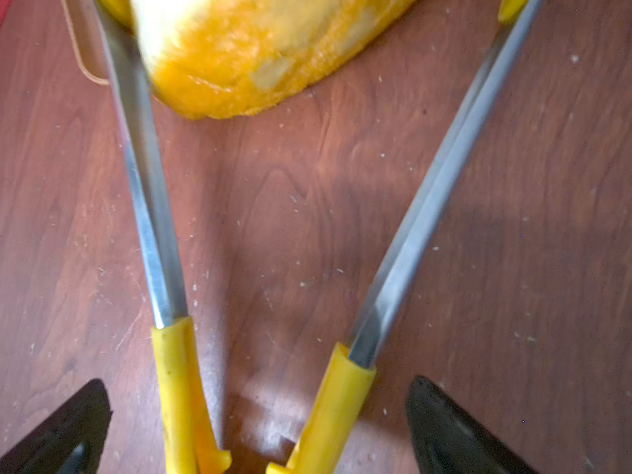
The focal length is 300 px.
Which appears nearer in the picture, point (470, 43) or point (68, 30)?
point (470, 43)

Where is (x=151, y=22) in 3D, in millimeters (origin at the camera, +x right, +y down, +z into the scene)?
(-56, -69, 92)

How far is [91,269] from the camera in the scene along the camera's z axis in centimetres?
15.3

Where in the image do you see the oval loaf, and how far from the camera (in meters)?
[262, 31], 0.099 meters

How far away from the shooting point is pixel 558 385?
4.59 inches

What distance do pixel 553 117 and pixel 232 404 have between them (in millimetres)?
163

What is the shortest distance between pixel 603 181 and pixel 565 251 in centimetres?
2.5

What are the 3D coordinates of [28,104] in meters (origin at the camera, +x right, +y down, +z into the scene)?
(-0.202, -0.087, 0.175)

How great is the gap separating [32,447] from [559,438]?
5.96 inches

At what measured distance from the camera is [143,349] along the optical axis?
0.471 ft

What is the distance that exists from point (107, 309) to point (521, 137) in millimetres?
202

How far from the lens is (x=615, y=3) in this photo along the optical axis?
12.3 centimetres

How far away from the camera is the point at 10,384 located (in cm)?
15.8

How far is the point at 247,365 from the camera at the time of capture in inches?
5.25

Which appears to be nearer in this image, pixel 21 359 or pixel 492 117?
pixel 492 117

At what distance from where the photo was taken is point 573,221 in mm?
120

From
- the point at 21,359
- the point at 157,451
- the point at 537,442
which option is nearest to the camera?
the point at 537,442

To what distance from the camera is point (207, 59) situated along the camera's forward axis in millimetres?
101
